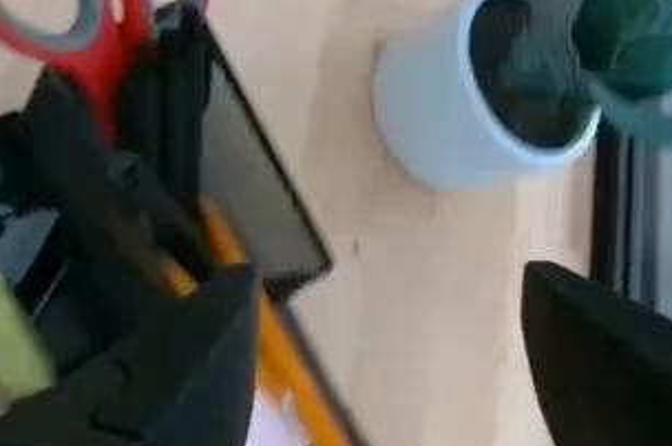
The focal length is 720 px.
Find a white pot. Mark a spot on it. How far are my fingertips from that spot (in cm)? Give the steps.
Where the fingertips would meet: pixel (388, 291), depth ≈ 10.9 cm
White pot: pixel (452, 142), depth ≈ 34.3 cm
Forward = object depth - fingertip depth = 34.3 - 10.9 = 23.4 cm
Right of the fingertips ≈ 5.3 cm
Down from the fingertips ≈ -3.1 cm
Distance = √(forward² + right² + down²) = √(23.4² + 5.3² + (-3.1)²) = 24.2 cm
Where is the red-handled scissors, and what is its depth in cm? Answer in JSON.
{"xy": [87, 51], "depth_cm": 19.6}
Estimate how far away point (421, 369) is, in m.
0.365
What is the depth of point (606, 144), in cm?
46.3
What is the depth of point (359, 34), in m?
0.387
